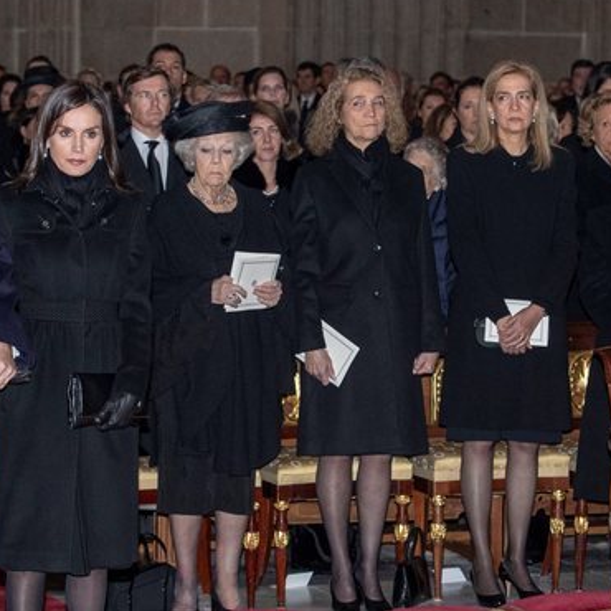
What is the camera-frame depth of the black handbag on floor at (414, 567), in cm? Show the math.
Opposite edges: (411, 529), (421, 603)
Physical size across the line of sight ≈ 26.0 cm
Apparent size = √((421 − 411)² + (603 − 529)²) = 75 px
Focal length ≈ 2590 px
Distance = focal length × physical size ÷ apparent size = 2590 × 26.0 ÷ 75 = 897.9 cm
